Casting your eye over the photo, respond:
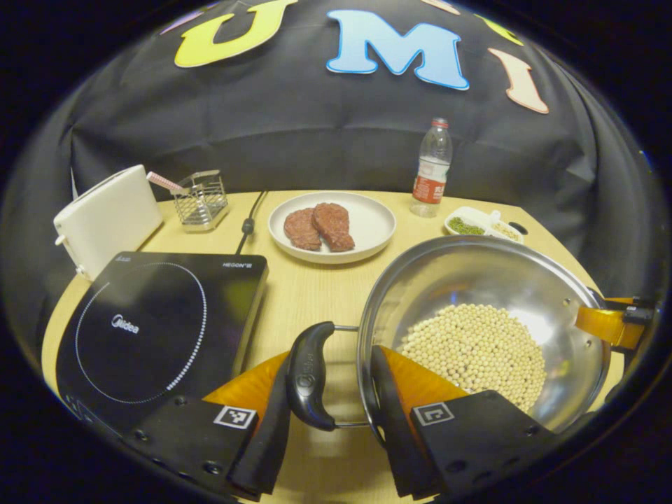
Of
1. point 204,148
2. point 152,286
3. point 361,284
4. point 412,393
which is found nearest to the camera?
point 412,393

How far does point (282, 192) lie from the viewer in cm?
52.1

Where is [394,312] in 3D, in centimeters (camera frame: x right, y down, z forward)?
(5.1, 6.0, 18.5)

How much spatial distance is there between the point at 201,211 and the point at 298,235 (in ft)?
0.668

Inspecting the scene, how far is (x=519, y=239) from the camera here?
349 mm

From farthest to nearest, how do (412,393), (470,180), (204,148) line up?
(470,180), (204,148), (412,393)

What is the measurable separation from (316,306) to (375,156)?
0.406 m

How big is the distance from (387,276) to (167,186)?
0.402 meters

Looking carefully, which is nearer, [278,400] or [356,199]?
[278,400]

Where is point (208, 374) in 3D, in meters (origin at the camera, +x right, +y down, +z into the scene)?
(-0.095, 0.104, 0.123)

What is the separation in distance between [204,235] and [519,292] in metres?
0.512

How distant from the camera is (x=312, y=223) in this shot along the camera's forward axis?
369mm

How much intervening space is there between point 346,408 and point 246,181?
21.77 inches

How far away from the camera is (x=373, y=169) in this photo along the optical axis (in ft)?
1.619

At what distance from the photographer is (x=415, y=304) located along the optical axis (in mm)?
201

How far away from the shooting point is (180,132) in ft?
1.249

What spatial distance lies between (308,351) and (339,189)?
1.579 ft

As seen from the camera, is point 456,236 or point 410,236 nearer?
point 456,236

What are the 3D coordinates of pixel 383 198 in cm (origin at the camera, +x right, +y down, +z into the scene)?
(11.1, -14.0, 49.5)

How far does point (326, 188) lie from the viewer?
0.527m

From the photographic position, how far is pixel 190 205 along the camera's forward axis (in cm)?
35.5

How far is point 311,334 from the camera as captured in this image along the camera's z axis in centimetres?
12.3

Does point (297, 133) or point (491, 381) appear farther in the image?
point (297, 133)
